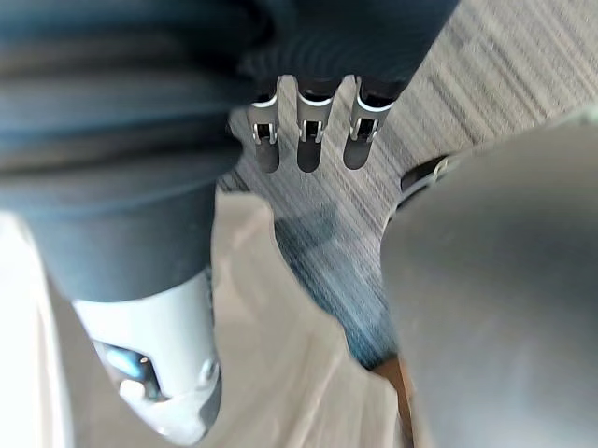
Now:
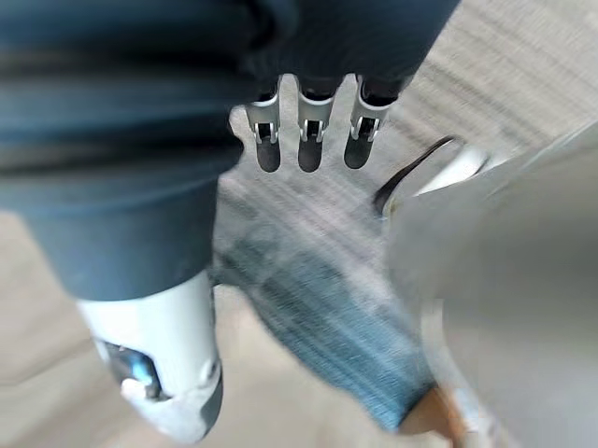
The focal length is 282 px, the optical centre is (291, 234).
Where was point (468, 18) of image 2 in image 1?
[576, 30]
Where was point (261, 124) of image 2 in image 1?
on the gripper
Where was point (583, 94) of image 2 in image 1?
out of view
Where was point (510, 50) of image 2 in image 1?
out of view
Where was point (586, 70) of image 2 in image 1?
out of view
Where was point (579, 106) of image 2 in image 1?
out of view
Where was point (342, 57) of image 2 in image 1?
on the gripper
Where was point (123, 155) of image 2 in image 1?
on the gripper
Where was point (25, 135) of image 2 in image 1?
on the gripper
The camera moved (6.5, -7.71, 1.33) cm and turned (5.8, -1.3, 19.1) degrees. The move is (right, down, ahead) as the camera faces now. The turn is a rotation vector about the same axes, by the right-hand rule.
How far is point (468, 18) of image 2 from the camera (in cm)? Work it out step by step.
Same point in image 1: (576, 30)
Lens distortion: too large to triangulate
Depth: about 50.9 cm
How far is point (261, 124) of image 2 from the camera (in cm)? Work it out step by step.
Same point in image 1: it moves with the camera, so can't triangulate
Depth: about 14.8 cm
